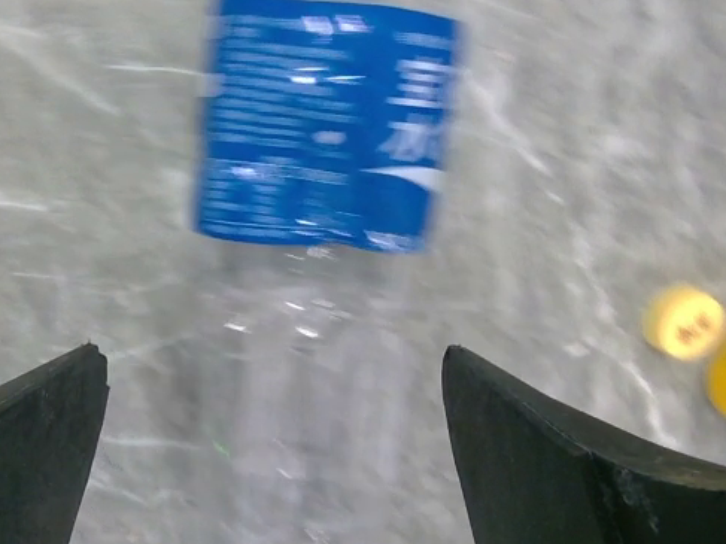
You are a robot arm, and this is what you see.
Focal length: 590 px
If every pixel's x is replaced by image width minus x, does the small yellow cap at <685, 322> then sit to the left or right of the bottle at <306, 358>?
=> left
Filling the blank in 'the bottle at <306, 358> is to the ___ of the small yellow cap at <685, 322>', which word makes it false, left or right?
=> right
